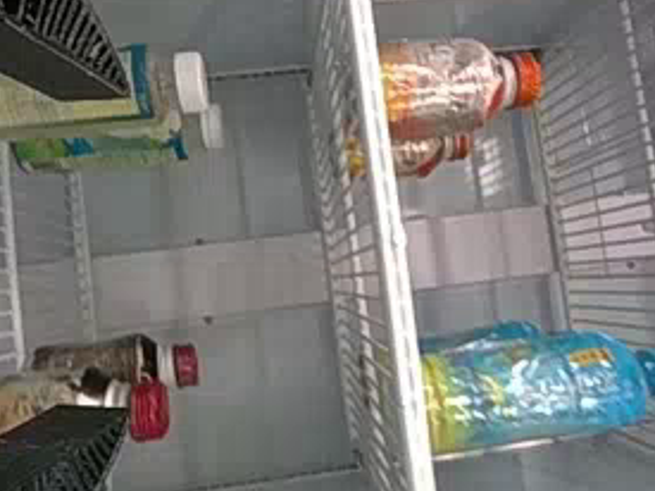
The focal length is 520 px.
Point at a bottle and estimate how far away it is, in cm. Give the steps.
Location: (549, 387)
Edges: (551, 337), (564, 434)
Apparent span = sqrt((564 - 551)**2 + (434 - 337)**2) = 98 px
Actual span ~ 6.3 cm
Depth = focal length * actual span / apparent span = 520 * 6.3 / 98 = 33.4 cm
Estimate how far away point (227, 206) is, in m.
0.629
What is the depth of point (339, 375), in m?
0.608
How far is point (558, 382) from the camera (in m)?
0.329
